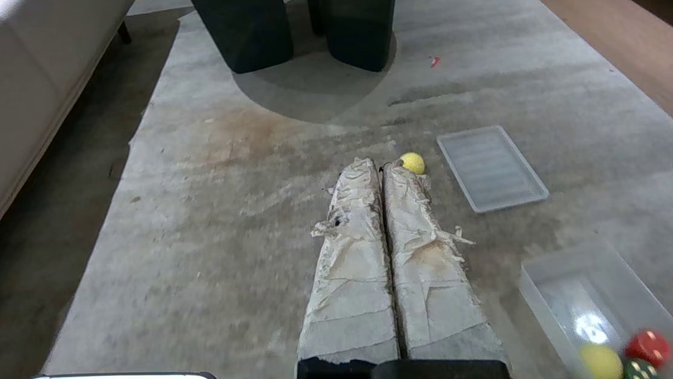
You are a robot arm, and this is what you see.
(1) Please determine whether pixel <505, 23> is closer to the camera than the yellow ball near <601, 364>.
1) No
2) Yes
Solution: 1) No
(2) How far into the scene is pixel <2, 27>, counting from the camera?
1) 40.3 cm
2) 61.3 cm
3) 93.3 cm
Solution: 3) 93.3 cm
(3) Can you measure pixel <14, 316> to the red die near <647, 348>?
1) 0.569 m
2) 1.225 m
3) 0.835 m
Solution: 2) 1.225 m
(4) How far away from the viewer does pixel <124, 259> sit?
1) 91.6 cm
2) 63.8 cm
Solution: 1) 91.6 cm
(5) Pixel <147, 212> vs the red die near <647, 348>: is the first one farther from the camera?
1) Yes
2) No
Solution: 1) Yes
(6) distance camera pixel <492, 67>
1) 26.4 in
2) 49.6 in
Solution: 2) 49.6 in
